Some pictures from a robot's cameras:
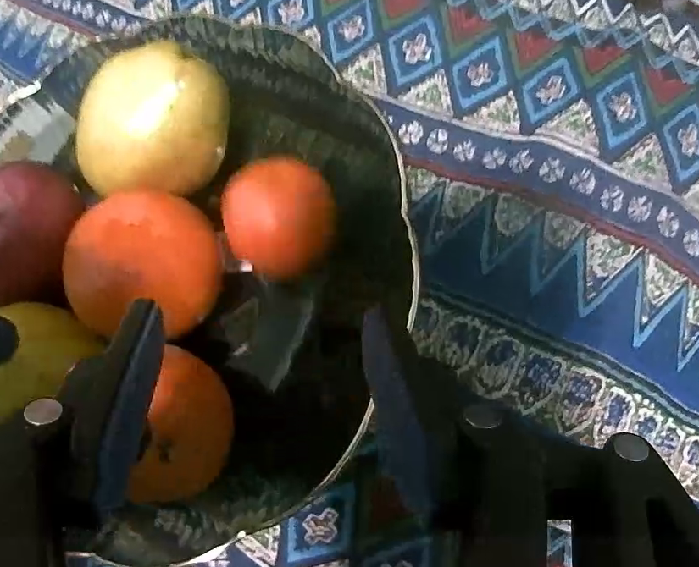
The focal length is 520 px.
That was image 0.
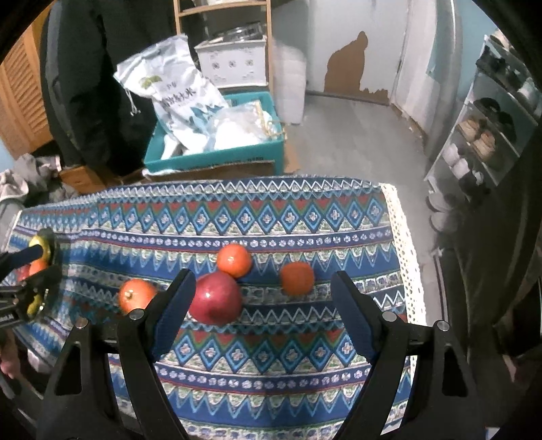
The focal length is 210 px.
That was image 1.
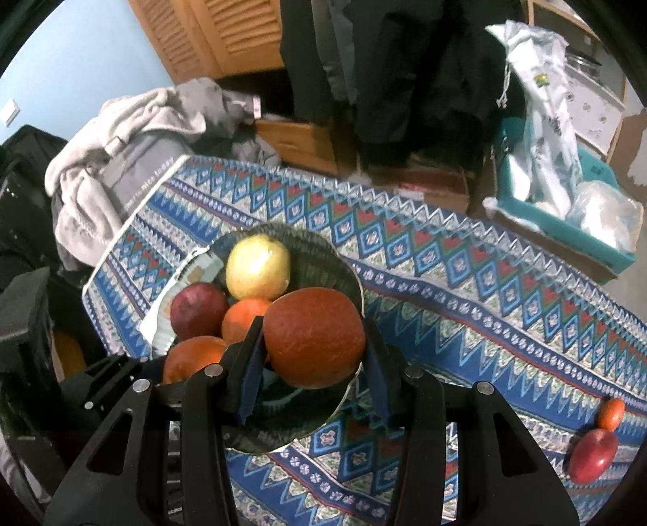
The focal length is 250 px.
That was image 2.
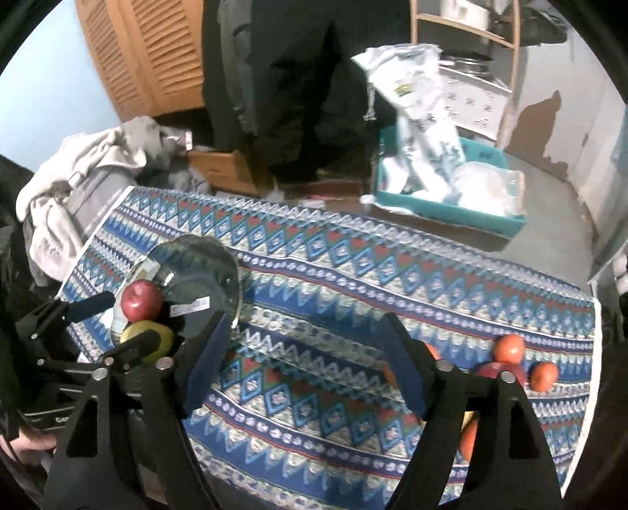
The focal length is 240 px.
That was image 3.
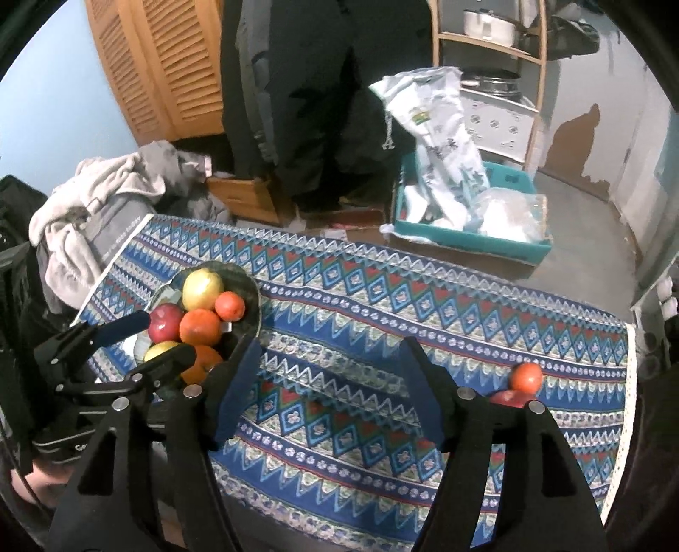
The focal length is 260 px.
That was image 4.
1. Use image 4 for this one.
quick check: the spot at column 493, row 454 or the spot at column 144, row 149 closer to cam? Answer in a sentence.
The spot at column 493, row 454 is in front.
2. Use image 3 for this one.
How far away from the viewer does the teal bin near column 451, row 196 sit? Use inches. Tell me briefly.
Depth: 16.9in.
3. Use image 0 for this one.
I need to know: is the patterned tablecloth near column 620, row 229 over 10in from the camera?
nope
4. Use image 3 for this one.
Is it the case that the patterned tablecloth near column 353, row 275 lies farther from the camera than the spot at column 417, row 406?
yep
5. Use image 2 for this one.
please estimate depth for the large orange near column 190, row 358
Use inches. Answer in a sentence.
The camera is 5.0in from the large orange near column 190, row 358.
